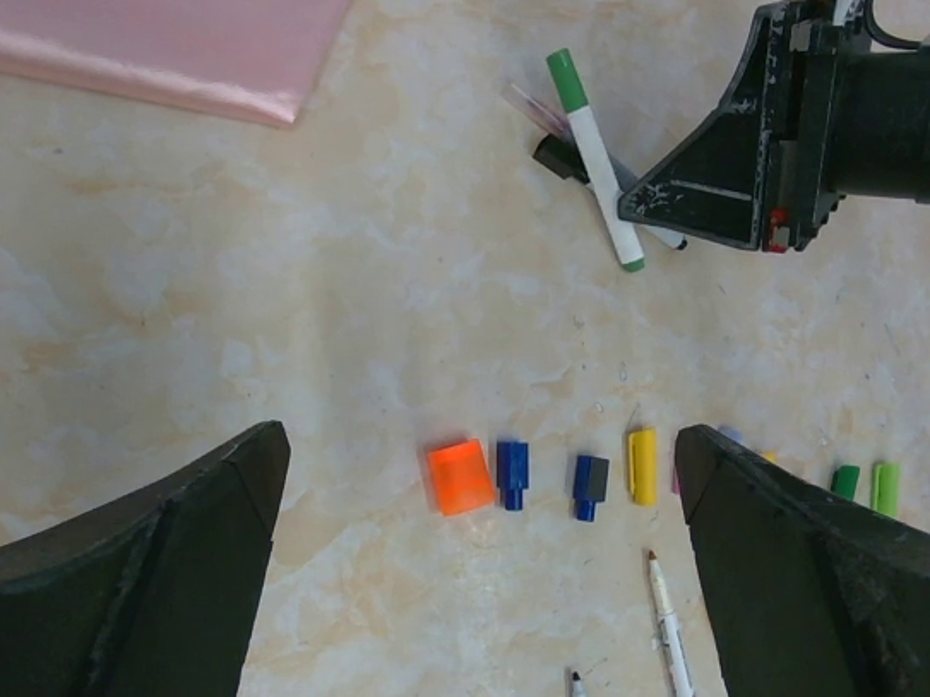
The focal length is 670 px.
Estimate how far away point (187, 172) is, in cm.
29.2
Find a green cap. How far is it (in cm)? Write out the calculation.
Pixel: (571, 95)
Endpoints: (556, 51), (577, 109)
Span in pixels = sqrt((577 - 556)^2 + (109 - 51)^2) = 62 px
Physical span ≈ 3.1 cm
Depth = focal length * physical span / span in pixels = 670 * 3.1 / 62 = 33.5 cm
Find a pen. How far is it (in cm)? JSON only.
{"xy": [667, 617], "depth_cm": 35.3}
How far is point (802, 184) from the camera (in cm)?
27.0
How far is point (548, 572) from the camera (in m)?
0.337
